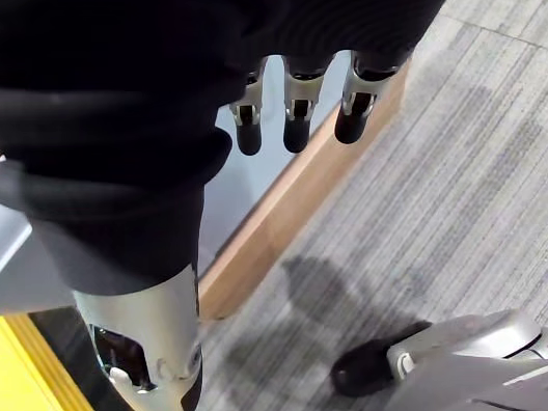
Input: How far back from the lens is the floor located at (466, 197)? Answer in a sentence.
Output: From the viewpoint of this photo, the floor located at (466, 197) is 561 mm away.
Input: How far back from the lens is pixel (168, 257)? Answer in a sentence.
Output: From the viewpoint of this photo, pixel (168, 257) is 62 mm away.
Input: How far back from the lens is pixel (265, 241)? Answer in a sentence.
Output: From the viewpoint of this photo, pixel (265, 241) is 489 mm away.
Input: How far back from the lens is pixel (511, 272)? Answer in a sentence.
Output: From the viewpoint of this photo, pixel (511, 272) is 517 mm away.
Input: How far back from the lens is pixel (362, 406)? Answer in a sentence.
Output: From the viewpoint of this photo, pixel (362, 406) is 514 mm away.
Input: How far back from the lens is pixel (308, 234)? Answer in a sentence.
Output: From the viewpoint of this photo, pixel (308, 234) is 610 mm away.
